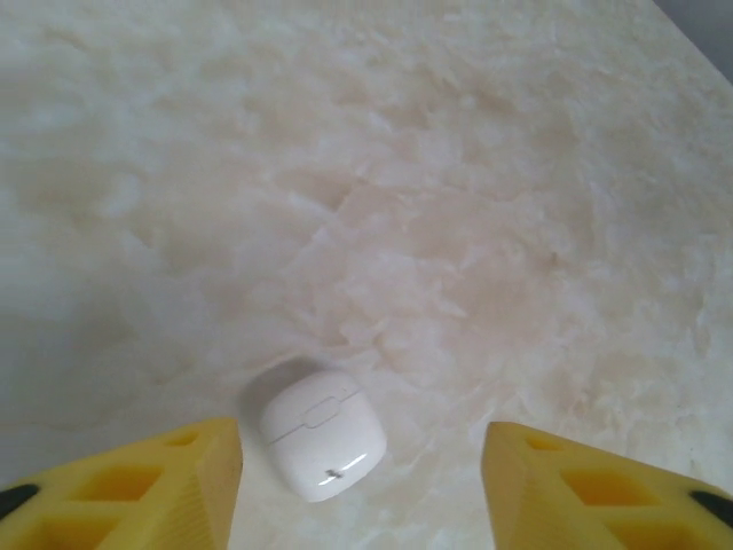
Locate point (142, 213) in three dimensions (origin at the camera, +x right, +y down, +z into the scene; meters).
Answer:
(-0.103, -0.031, 0.213)

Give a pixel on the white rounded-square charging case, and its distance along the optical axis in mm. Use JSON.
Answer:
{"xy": [318, 432], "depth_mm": 177}

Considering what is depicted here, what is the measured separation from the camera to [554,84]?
1.215ft

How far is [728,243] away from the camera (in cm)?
34.8

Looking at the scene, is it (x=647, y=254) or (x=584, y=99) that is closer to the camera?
(x=647, y=254)

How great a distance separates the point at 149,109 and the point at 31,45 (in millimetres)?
68

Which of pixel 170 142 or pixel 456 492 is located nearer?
pixel 456 492

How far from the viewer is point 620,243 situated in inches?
12.17

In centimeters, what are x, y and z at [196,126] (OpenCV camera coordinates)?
(-8.8, -8.3, 24.4)

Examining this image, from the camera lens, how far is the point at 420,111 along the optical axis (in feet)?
0.998

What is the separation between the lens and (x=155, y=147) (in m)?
0.231

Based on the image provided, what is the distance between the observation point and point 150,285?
0.200 meters

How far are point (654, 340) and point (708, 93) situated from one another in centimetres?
32.8

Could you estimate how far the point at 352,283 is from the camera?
0.759 ft

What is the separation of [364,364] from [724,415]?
0.229m

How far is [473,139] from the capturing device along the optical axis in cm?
30.9

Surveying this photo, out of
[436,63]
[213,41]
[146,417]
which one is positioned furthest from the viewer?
[436,63]

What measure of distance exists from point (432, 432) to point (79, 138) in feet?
0.730
